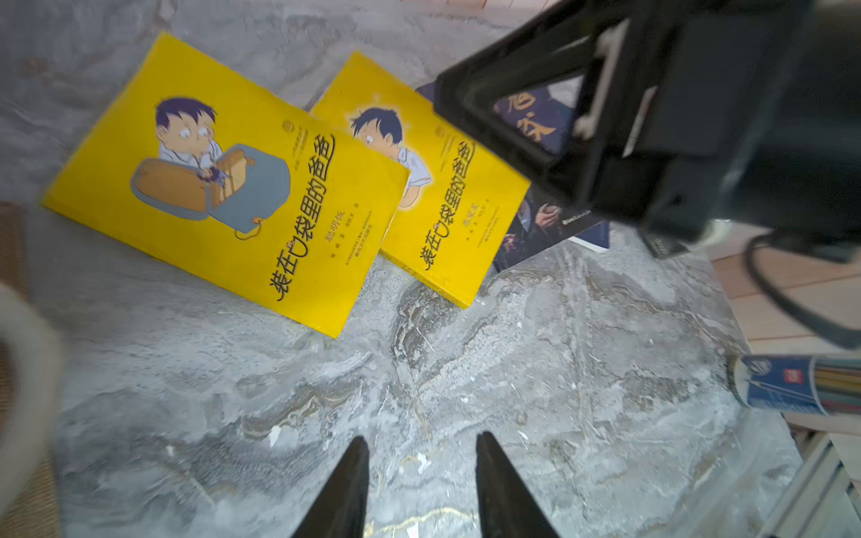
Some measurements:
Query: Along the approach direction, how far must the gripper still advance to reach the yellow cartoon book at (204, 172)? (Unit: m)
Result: The approach-axis offset between the TCP and the yellow cartoon book at (204, 172) is 0.176m.
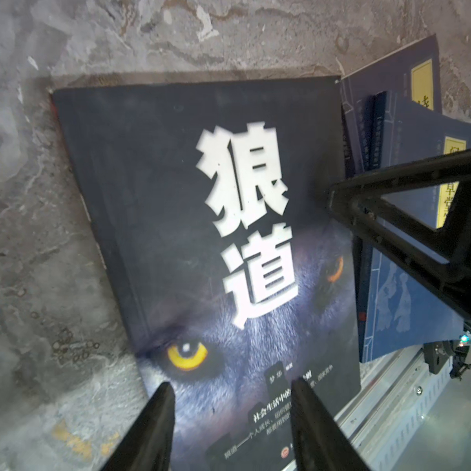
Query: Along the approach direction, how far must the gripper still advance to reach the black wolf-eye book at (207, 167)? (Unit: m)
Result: The approach-axis offset between the TCP and the black wolf-eye book at (207, 167) is 0.055m.
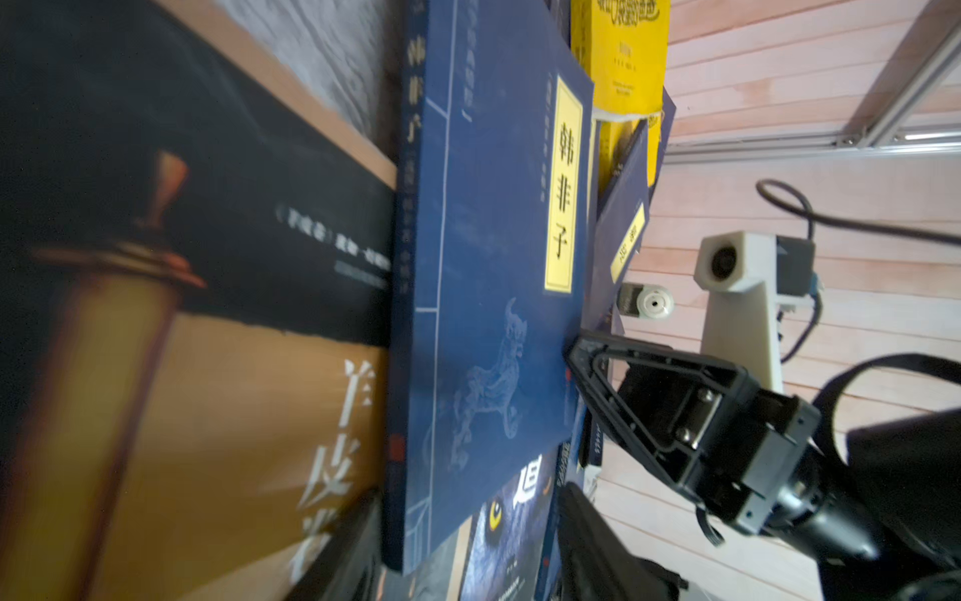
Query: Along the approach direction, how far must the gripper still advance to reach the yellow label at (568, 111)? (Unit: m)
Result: The approach-axis offset between the TCP and the yellow label at (568, 111) is 0.128m.
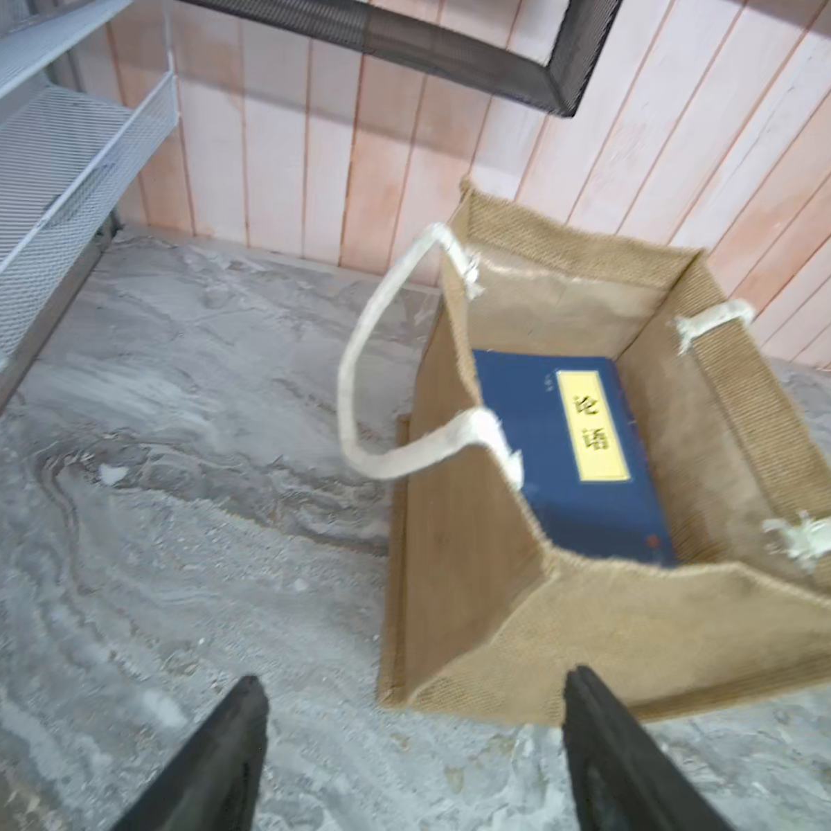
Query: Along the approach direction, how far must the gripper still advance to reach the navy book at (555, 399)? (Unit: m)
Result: The approach-axis offset between the TCP and the navy book at (555, 399) is 0.246m.
